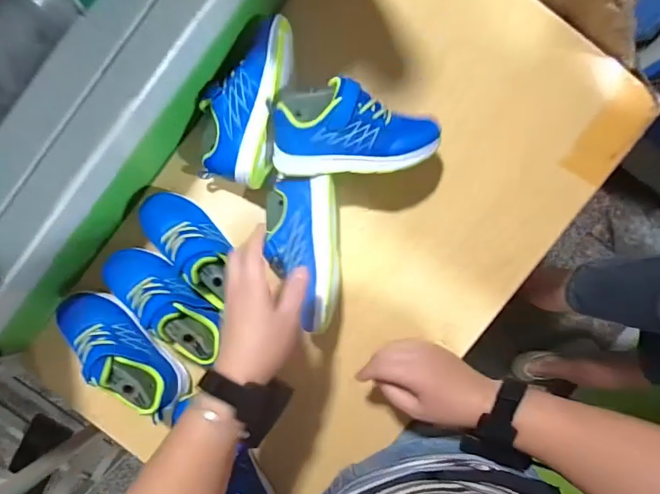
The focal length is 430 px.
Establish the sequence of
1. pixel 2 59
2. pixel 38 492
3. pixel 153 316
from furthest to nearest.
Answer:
1. pixel 38 492
2. pixel 153 316
3. pixel 2 59

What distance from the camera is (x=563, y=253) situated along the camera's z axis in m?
1.369

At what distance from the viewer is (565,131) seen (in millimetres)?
590

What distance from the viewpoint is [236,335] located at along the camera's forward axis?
0.380 metres

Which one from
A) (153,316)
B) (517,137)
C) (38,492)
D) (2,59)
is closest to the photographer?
(2,59)

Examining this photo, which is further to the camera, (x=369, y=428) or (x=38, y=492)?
(x=38, y=492)

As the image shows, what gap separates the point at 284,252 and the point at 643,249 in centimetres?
134.0

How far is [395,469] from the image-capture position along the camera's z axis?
0.434 meters

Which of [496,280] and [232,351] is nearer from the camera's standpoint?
[232,351]

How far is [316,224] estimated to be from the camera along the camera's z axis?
1.676ft

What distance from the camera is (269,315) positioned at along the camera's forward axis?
387 mm

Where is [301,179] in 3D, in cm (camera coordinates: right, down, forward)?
(-3.6, -7.8, 52.2)

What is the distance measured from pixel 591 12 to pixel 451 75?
0.600 ft

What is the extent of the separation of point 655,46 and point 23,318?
1.306 m

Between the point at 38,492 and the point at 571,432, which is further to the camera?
the point at 38,492

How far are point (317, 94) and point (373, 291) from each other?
0.829ft

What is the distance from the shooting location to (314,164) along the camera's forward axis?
0.503 meters

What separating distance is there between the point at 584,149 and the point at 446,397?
38.8cm

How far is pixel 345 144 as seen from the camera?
498mm

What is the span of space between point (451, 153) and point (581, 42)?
20.0cm

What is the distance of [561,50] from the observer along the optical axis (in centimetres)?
57.7

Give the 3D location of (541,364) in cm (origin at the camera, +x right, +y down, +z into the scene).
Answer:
(58.3, 33.2, 118.5)

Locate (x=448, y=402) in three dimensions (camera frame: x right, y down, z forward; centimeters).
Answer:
(12.0, 16.0, 42.4)
